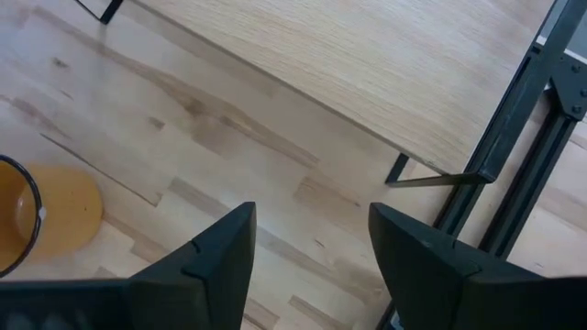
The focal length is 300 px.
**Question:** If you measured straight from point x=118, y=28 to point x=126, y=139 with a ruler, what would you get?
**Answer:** About 0.141 m.

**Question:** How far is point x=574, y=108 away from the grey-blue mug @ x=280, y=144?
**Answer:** Can't see any grey-blue mug.

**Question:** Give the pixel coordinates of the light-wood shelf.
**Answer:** x=367, y=64

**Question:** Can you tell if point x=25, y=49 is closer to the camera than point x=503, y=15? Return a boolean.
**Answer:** False

